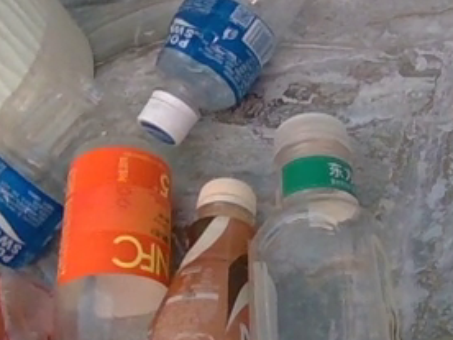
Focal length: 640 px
Suppose a gap were cut just big enough for the white cap located at (168, 119) to drop through. Could the bottle located at (230, 25) be dropped through it? No.
Would someone be mistaken to describe the white cap located at (168, 119) as smaller than the bottle located at (230, 25)? No.
To drag a selection box from the center of the white cap located at (168, 119) to the center of the bottle located at (230, 25) in top-origin pixel coordinates, would the y displacement be positive or negative? Negative.
